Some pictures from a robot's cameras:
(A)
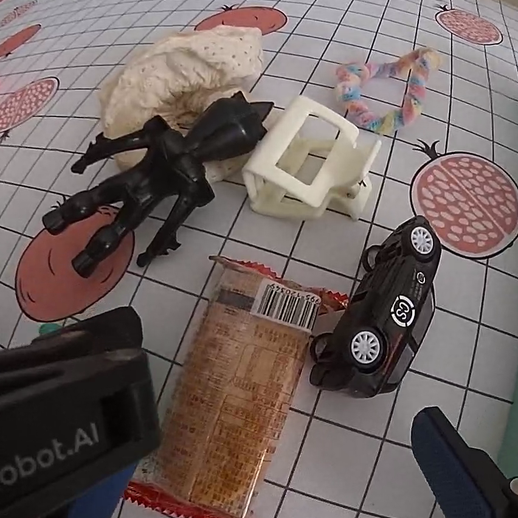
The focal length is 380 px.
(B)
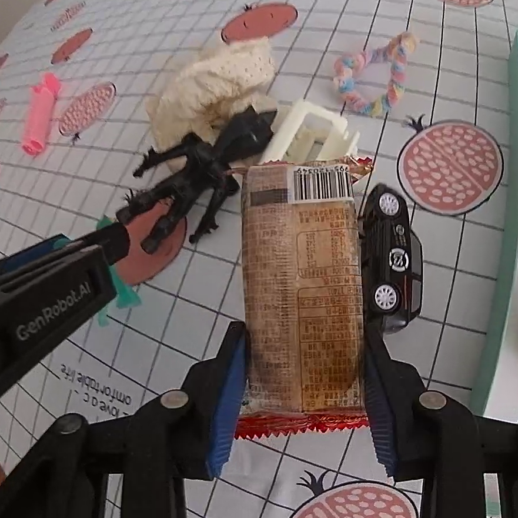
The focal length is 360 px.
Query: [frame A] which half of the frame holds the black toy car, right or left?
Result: right
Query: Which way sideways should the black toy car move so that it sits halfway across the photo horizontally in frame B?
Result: left
